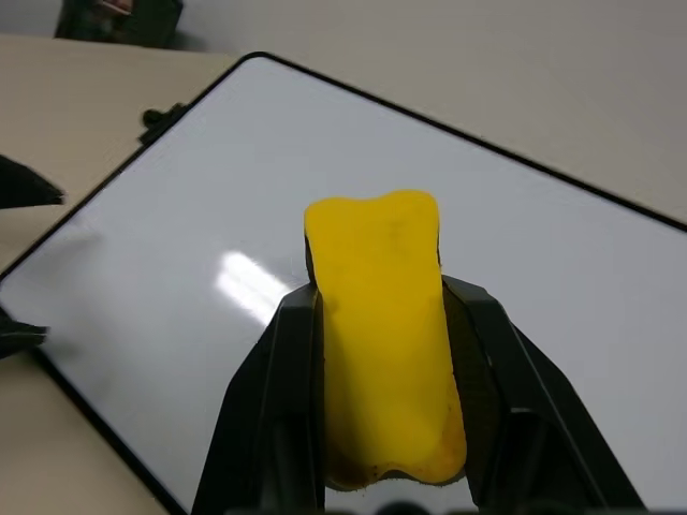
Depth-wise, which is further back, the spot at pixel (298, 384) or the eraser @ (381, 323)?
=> eraser @ (381, 323)
